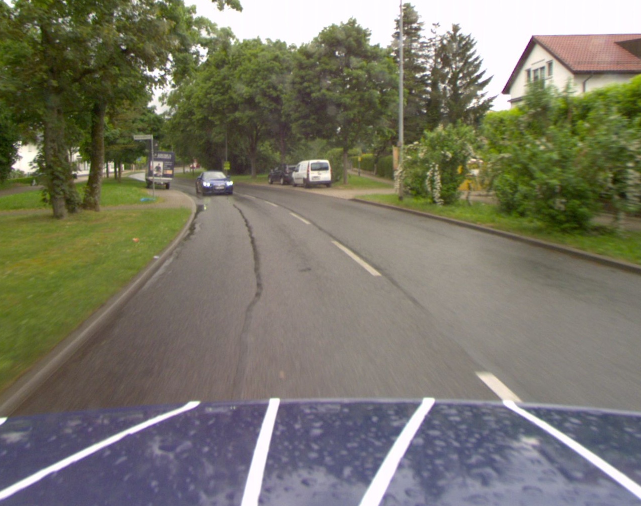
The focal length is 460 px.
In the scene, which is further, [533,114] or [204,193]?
[204,193]

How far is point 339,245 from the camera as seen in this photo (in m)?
9.43

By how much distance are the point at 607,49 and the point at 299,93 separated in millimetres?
21675

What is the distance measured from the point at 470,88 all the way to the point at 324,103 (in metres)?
19.5

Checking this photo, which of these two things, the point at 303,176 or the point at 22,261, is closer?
the point at 22,261

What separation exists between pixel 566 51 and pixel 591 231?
92.1ft

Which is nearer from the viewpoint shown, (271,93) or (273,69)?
(273,69)

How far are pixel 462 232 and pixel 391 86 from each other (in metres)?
19.7

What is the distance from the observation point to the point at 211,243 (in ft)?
33.5

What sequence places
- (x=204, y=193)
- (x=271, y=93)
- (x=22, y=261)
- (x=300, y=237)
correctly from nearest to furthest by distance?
(x=22, y=261)
(x=300, y=237)
(x=204, y=193)
(x=271, y=93)

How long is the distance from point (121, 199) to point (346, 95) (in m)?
14.5

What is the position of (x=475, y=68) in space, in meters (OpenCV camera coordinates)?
(14.21, -17.05, 41.51)

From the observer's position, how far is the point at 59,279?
6332 mm

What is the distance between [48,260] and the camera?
730cm

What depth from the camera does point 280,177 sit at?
34.0 meters

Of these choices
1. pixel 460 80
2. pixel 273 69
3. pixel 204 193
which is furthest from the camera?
pixel 460 80

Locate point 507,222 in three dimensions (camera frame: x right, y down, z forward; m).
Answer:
(4.48, -0.81, 11.61)

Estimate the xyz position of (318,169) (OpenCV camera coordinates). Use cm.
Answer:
(-23, -526, 2843)

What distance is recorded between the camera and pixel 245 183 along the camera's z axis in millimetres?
39655

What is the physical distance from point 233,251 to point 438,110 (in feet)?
124

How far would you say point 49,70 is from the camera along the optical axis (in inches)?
416

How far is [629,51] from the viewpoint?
103 ft

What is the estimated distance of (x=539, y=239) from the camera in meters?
9.42
